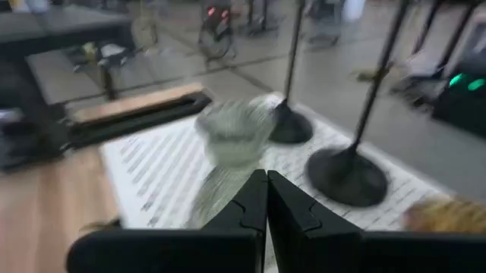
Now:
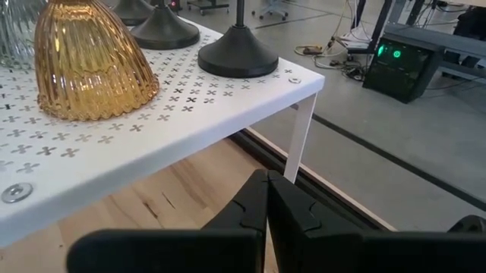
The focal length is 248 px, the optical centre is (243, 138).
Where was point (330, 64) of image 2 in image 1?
[389, 93]
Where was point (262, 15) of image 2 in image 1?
[312, 39]
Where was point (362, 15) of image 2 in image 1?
[426, 38]
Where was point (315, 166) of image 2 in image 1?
hidden
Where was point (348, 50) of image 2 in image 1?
[411, 77]
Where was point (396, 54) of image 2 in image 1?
[474, 85]
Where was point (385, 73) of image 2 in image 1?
[459, 105]
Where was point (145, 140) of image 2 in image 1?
out of view
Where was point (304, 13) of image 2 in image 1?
[355, 35]
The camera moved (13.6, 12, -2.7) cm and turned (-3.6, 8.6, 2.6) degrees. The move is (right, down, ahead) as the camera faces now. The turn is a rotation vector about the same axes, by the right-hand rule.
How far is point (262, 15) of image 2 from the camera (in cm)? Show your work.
Match in image 1: (312, 39)
Lens distortion: small
Corrected for the turn = (312, 39) rotated by (3.6, -8.6, -2.6) degrees = (270, 21)
Shift in x = 270 - 262 = 8 px, too small to triangulate
Estimated depth ≈ 440.6 cm
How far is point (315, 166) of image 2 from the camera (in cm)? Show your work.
Match in image 1: hidden, so can't triangulate
Estimated depth ≈ 152.5 cm
